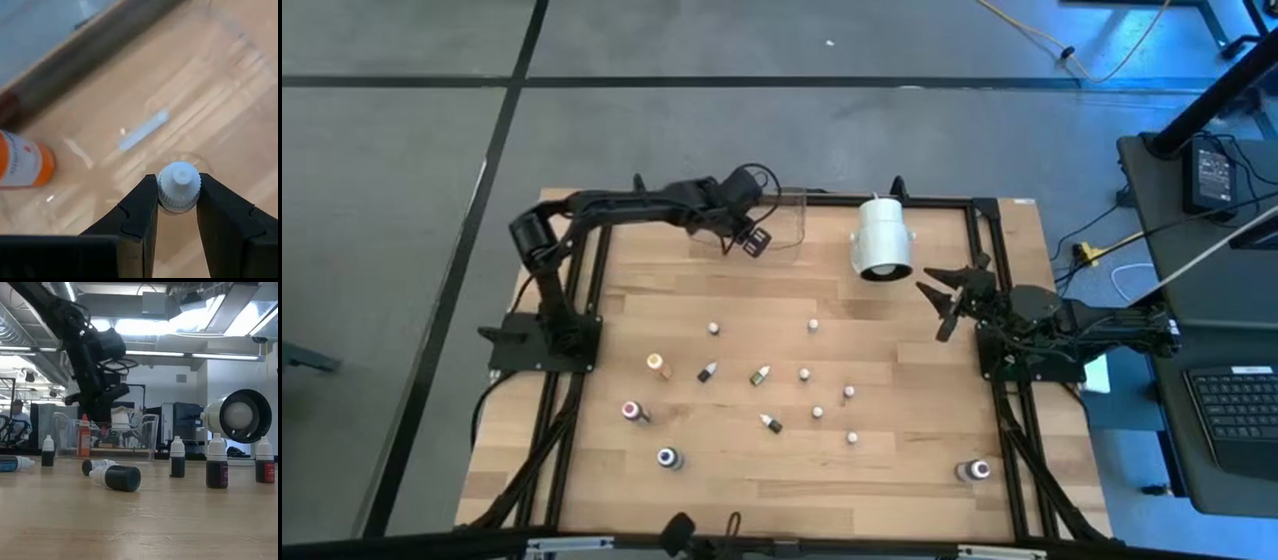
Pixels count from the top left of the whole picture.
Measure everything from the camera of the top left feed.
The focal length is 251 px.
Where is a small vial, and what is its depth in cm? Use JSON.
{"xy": [179, 186], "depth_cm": 8.8}
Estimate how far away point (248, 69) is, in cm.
20.0
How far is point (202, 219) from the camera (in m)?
0.087
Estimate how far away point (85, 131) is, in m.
0.195
